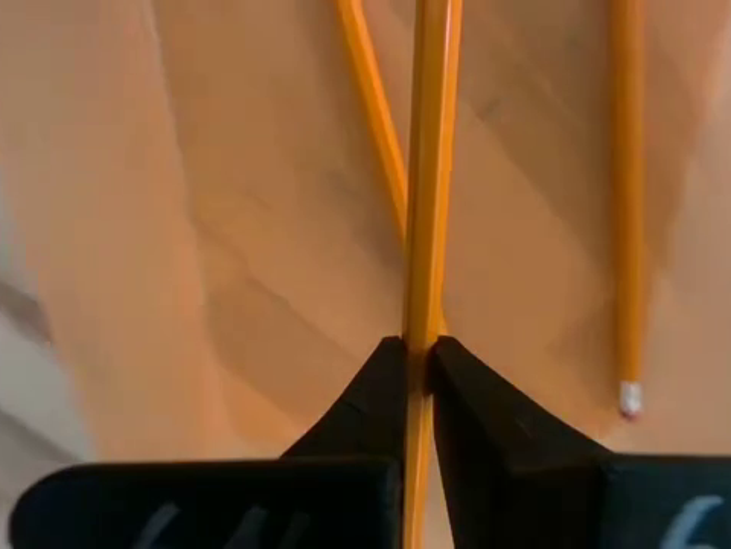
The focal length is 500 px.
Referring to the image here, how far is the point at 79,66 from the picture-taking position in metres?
0.149

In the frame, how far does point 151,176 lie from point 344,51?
7.5 cm

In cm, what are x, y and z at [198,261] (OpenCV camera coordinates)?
(-5.9, -0.5, 17.6)

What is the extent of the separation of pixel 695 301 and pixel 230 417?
18.6 cm

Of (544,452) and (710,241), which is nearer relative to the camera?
(544,452)

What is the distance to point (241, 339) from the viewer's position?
190 millimetres

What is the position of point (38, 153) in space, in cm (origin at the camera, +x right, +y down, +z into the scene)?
(-10.6, -3.9, 16.1)

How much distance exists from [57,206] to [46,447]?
117 millimetres

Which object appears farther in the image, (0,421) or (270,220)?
(0,421)

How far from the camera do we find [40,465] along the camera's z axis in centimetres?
22.4

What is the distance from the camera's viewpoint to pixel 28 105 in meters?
0.155

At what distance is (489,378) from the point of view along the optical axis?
0.273 ft

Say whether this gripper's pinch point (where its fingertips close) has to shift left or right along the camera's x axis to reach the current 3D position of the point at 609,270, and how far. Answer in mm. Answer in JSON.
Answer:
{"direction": "right", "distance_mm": 74}

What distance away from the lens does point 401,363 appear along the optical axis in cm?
9.1

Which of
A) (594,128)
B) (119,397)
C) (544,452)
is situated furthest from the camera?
(119,397)

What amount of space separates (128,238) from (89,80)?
2.04 inches

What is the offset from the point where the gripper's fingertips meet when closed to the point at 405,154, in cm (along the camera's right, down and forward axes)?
(0.0, -5.6, 4.5)

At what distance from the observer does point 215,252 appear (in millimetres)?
175

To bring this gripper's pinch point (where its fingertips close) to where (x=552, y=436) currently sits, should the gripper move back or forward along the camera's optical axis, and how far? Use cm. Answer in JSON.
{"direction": "back", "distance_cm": 4.5}

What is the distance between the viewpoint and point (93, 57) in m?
0.148

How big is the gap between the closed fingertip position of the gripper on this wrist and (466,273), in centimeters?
7.2

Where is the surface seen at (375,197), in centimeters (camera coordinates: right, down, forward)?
(0.3, -2.5, 16.4)

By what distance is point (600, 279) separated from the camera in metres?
0.174

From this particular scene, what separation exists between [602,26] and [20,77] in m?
0.174

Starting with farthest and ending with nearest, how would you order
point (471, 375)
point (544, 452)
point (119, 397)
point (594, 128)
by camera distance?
point (119, 397) > point (594, 128) > point (471, 375) > point (544, 452)

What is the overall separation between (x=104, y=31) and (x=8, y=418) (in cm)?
16.7
